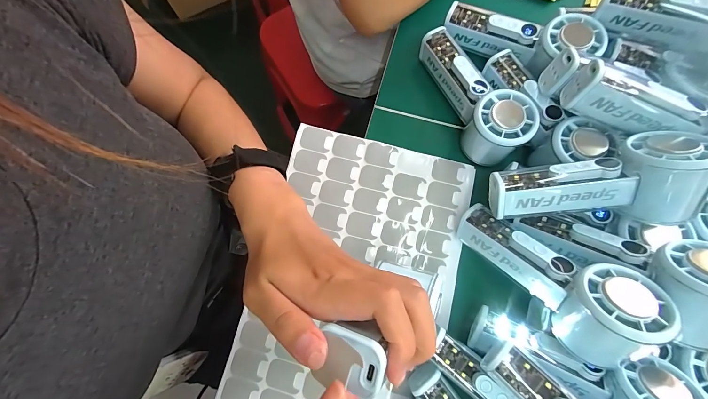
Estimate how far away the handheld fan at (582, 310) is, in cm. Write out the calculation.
Edges: (458, 237), (680, 332)
Physical size ≈ 20.3 cm
Size in pixels = √((680 - 458)² + (332 - 237)²) = 241 px
Focal length ≈ 300 px
Distance = focal length · physical size / size in pixels = 300 · 20.3 / 241 = 25.3 cm
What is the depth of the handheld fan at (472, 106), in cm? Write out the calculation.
Edges: (421, 42), (534, 135)
Physical size ≈ 15.3 cm
Size in pixels = √((534 - 421)² + (135 - 42)²) = 146 px
Distance = focal length · physical size / size in pixels = 300 · 15.3 / 146 = 31.4 cm
